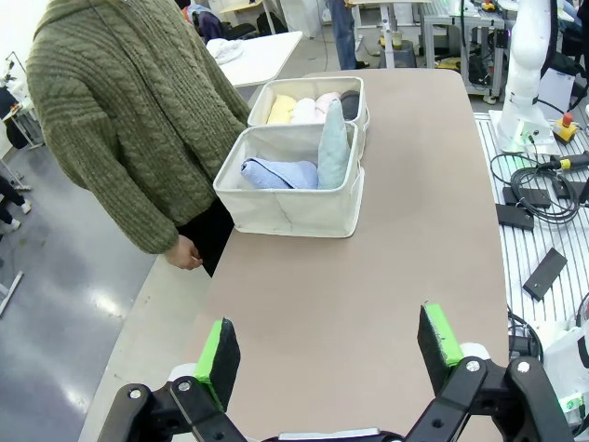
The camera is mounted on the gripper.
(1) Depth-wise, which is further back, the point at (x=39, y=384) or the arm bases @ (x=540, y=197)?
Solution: The point at (x=39, y=384)
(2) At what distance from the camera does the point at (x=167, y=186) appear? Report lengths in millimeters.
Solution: 698 millimeters
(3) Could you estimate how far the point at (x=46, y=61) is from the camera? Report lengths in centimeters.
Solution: 43.1 centimeters
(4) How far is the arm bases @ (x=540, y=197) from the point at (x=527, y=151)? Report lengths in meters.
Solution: 0.209 meters
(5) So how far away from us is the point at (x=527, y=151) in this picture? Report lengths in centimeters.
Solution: 90.0 centimeters
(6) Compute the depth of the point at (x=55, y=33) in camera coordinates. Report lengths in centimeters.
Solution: 43.5 centimeters
